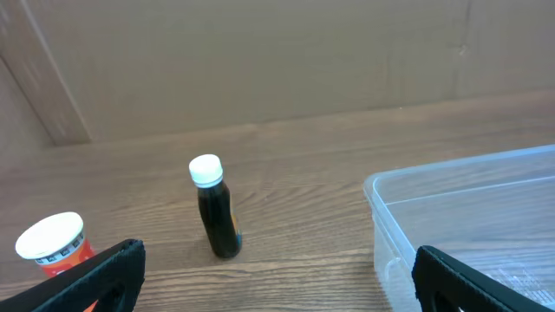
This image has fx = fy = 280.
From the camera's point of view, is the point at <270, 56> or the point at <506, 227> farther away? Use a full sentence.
Comparing the point at <506, 227> with the point at <270, 56>, the object at greater depth is the point at <270, 56>.
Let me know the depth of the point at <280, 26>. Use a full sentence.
The range from the camera to the point at <280, 26> is 0.539 m.
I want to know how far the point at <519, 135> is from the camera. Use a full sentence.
In this image, the depth of the point at <519, 135> is roughly 0.453 m.
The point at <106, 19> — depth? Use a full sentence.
Looking through the camera, the point at <106, 19> is about 0.524 m away.
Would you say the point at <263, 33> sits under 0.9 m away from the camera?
Yes
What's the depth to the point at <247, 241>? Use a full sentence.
Seen from the camera, the point at <247, 241> lies at a depth of 0.328 m.
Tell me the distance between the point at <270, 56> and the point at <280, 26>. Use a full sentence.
Measured point to point, the point at <270, 56> and the point at <280, 26> are 0.059 m apart.
